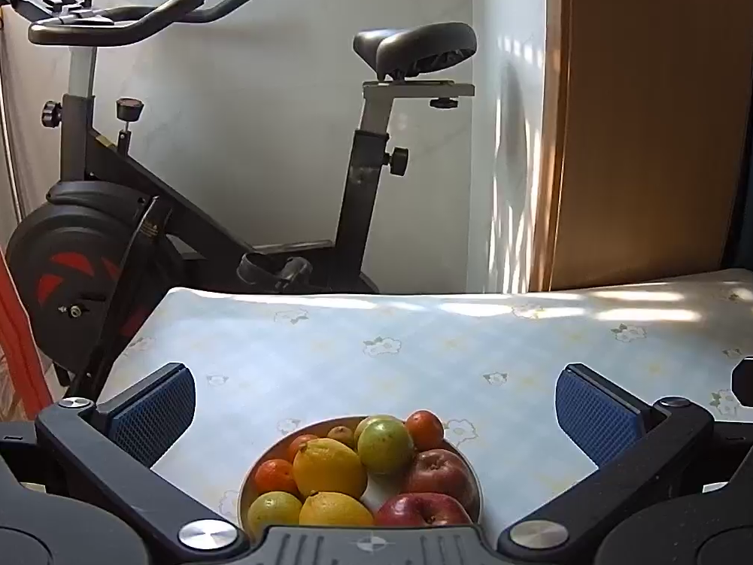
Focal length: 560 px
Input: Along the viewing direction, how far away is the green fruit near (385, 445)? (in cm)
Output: approximately 41.0 cm
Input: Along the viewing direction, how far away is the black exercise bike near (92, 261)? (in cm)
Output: approximately 107.7 cm
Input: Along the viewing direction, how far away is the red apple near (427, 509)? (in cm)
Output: approximately 33.6 cm
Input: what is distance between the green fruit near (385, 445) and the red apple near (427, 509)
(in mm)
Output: approximately 81 mm
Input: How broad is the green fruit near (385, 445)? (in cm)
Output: approximately 4.3 cm
